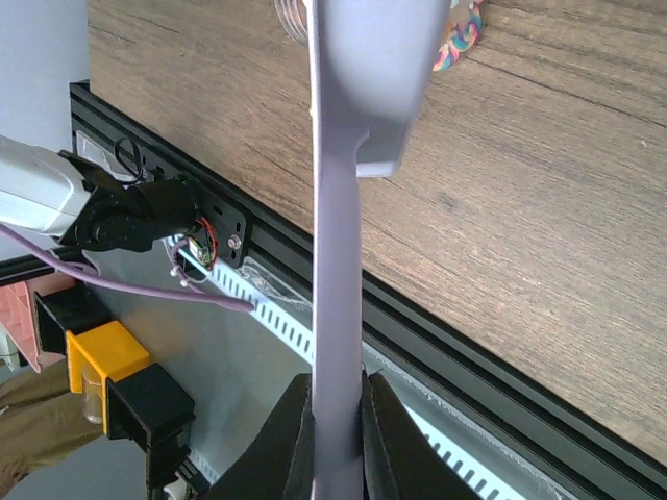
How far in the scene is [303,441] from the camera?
6.6 cm

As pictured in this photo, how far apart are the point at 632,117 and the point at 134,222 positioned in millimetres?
388

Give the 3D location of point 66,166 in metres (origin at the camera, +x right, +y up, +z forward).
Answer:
(-0.225, 0.071, 0.342)

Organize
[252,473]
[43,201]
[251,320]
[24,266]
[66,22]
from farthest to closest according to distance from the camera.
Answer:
[24,266] → [66,22] → [251,320] → [43,201] → [252,473]

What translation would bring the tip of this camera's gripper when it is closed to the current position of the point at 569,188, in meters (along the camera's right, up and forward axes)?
(0.142, 0.072, 0.148)

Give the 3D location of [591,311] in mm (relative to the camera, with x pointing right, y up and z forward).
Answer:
(164, -39, 254)

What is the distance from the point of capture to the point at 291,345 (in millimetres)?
439

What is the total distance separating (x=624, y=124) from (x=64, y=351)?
910mm

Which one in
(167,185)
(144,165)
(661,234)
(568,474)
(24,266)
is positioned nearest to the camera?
(661,234)

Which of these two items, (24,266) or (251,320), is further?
(24,266)

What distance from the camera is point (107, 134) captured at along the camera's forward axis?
561 mm

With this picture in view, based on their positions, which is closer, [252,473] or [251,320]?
[252,473]

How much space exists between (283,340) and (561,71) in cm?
34.6

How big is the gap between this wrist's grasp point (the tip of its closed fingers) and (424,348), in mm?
255

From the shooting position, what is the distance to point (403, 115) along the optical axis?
0.100 m

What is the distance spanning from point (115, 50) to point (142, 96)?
0.236ft

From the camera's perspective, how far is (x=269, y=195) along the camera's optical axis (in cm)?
40.1

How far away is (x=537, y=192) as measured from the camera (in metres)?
0.254

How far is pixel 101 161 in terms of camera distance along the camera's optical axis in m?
0.588

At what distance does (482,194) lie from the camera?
0.276m

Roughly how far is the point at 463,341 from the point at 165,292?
294 millimetres

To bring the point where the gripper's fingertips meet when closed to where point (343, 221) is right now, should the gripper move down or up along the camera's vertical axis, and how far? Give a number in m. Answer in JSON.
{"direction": "up", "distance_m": 0.040}

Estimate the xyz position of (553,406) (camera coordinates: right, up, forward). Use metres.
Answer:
(0.156, -0.110, 0.282)

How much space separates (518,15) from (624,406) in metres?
0.251

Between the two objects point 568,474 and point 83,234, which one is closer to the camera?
point 568,474

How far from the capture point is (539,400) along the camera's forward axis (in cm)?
28.8

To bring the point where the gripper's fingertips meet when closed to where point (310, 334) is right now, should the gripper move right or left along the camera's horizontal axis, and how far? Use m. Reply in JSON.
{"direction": "left", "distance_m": 0.023}
